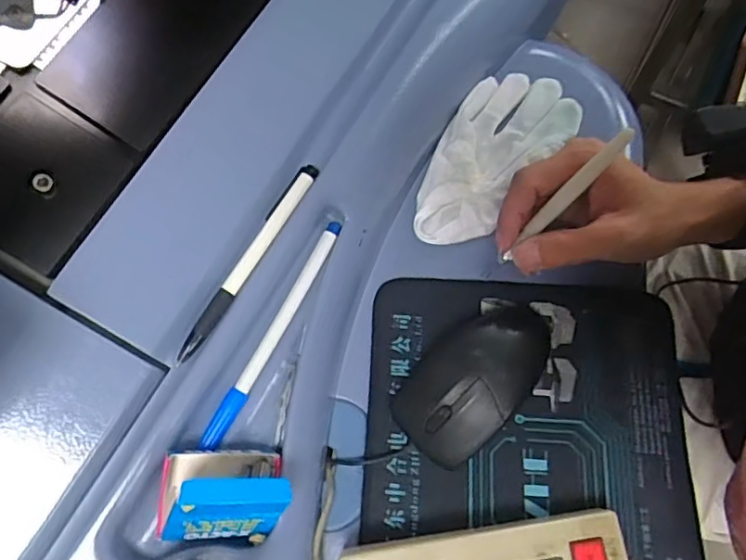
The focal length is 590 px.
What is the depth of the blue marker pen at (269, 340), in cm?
34.4
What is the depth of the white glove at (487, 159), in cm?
41.9
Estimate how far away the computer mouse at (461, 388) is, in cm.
36.2
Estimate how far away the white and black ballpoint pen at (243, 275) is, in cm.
33.6
